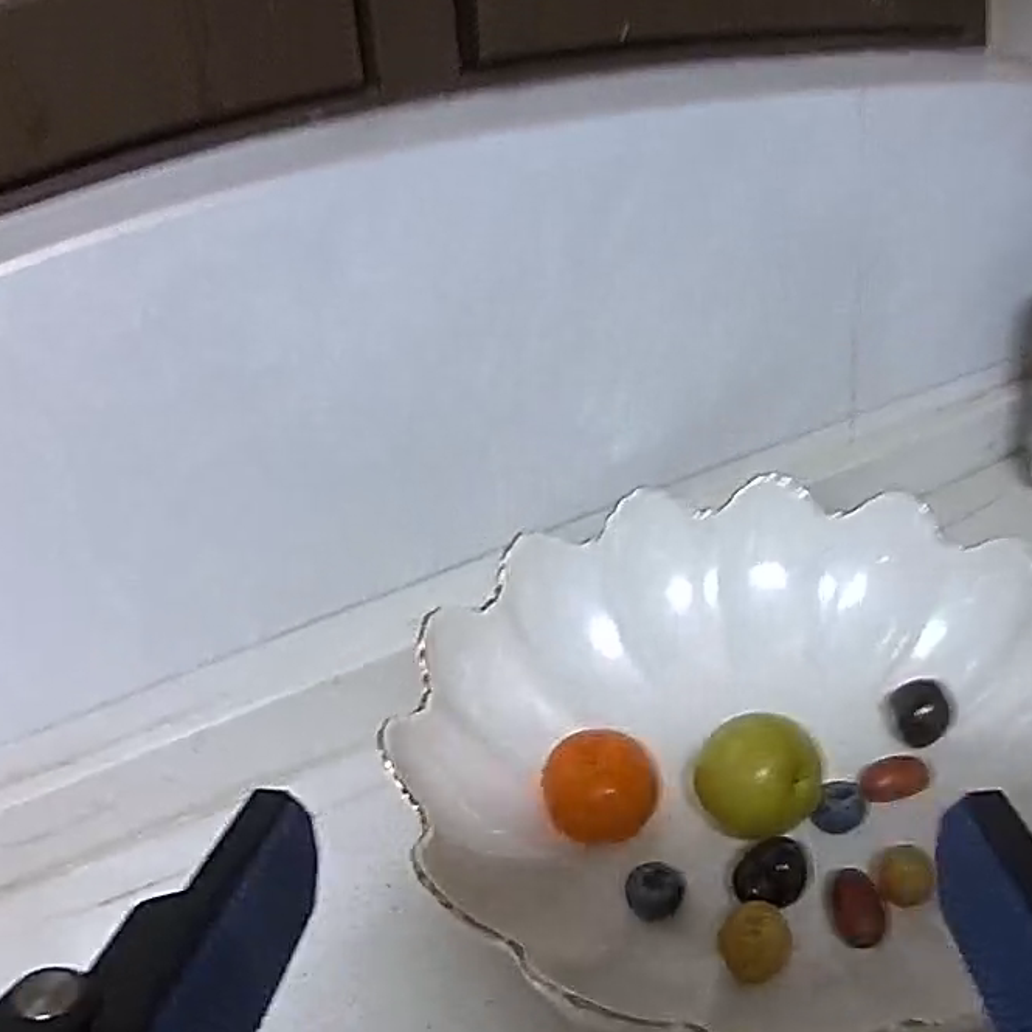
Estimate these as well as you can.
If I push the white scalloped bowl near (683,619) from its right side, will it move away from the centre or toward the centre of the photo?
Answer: toward the centre
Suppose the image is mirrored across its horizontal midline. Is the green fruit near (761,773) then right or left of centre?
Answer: right
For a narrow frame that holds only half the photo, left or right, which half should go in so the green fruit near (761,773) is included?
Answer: right
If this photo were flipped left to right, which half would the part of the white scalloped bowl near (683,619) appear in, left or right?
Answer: left
